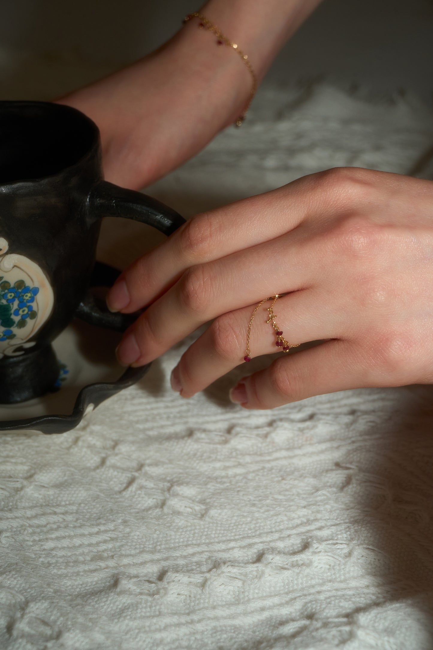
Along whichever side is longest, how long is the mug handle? Roughly 1.7 in
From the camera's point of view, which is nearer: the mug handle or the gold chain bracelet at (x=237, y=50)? The mug handle
